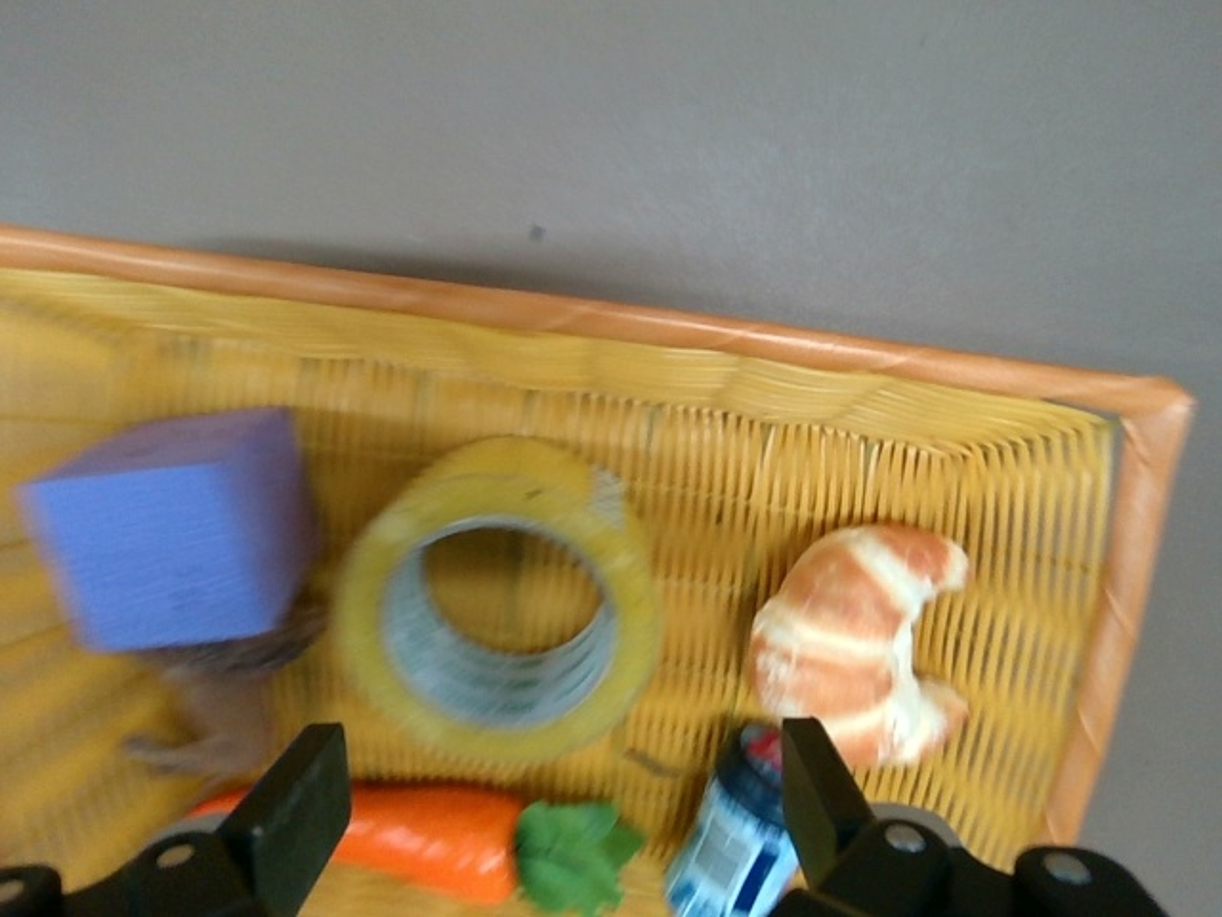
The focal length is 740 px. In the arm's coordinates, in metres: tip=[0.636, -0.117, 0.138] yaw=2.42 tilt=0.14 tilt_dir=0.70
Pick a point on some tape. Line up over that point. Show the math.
Tape: at (501, 595)
Where the gripper would land: (586, 574)
Gap right in the image: about -0.037 m
Gap up in the image: about -0.030 m
Image right, in the arm's axes = (cos(yaw), sin(yaw)) = (cos(2.42), sin(2.42)) = (-0.751, 0.661)
Image up, in the arm's axes = (-sin(yaw), cos(yaw)) = (-0.661, -0.751)
Move = gap right * image right + gap up * image up = -0.037 * (-0.751, 0.661) + (-0.030) * (-0.661, -0.751) = (0.048, -0.002) m
Target = tip + move = (0.636, -0.117) + (0.048, -0.002) = (0.684, -0.119) m
Distance to move = sqrt(0.048^2 + (-0.002)^2) = 0.048 m
Already lined up (within 0.02 m)? 0.048 >= 0.02, so no
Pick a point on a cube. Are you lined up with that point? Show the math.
Cube: at (168, 522)
Where the gripper would land: (586, 574)
Gap right in the image: about -0.127 m
Gap up in the image: about 0.026 m
Image right, in the arm's axes = (cos(yaw), sin(yaw)) = (cos(2.42), sin(2.42)) = (-0.751, 0.661)
Image up, in the arm's axes = (-sin(yaw), cos(yaw)) = (-0.661, -0.751)
Move = gap right * image right + gap up * image up = -0.127 * (-0.751, 0.661) + 0.026 * (-0.661, -0.751) = (0.078, -0.103) m
Target = tip + move = (0.636, -0.117) + (0.078, -0.103) = (0.714, -0.220) m
Distance to move = sqrt(0.078^2 + (-0.103)^2) = 0.129 m
Lined up (within 0.02 m)? 0.129 >= 0.02, so no
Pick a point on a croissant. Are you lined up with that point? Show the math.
Croissant: at (860, 640)
Where the gripper would land: (586, 574)
Gap right in the image: about 0.097 m
Gap up in the image: about -0.030 m
Image right, in the arm's axes = (cos(yaw), sin(yaw)) = (cos(2.42), sin(2.42)) = (-0.751, 0.661)
Image up, in the arm's axes = (-sin(yaw), cos(yaw)) = (-0.661, -0.751)
Move = gap right * image right + gap up * image up = 0.097 * (-0.751, 0.661) + (-0.030) * (-0.661, -0.751) = (-0.053, 0.087) m
Target = tip + move = (0.636, -0.117) + (-0.053, 0.087) = (0.583, -0.030) m
Distance to move = sqrt((-0.053)^2 + 0.087^2) = 0.102 m
Lined up (within 0.02 m)? 0.102 >= 0.02, so no
